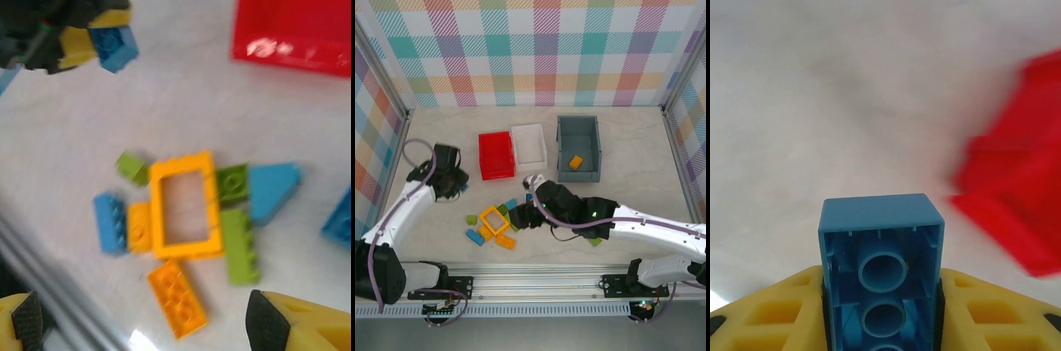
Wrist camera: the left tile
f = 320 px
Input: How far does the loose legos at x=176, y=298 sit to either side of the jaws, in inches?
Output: right 1.3
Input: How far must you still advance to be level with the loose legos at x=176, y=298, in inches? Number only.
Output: 6.0
